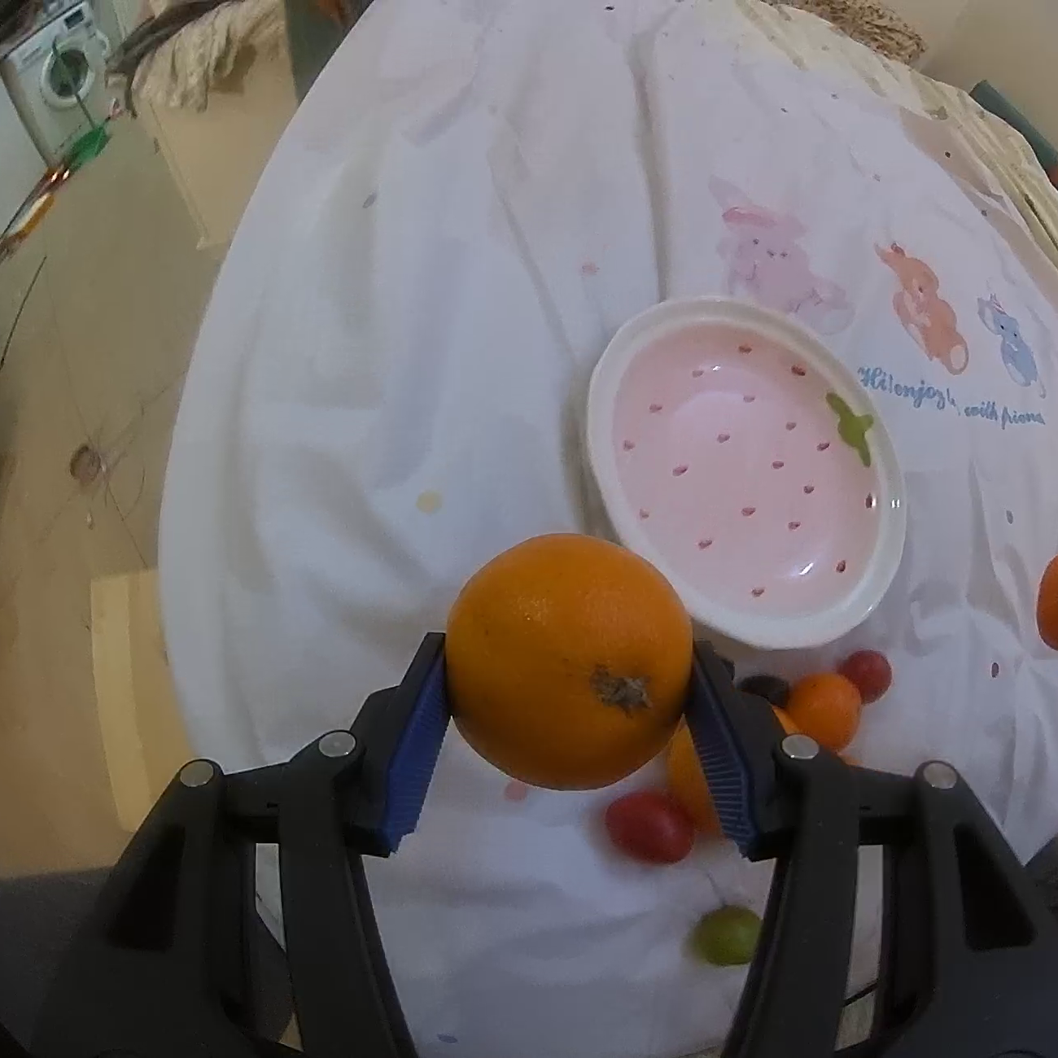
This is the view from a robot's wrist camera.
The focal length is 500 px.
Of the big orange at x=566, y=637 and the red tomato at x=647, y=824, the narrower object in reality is the red tomato.
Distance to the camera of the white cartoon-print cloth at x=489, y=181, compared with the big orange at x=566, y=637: farther.
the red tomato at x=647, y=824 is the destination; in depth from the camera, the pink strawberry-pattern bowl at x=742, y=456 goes closer
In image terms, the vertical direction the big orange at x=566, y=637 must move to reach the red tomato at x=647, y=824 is down.
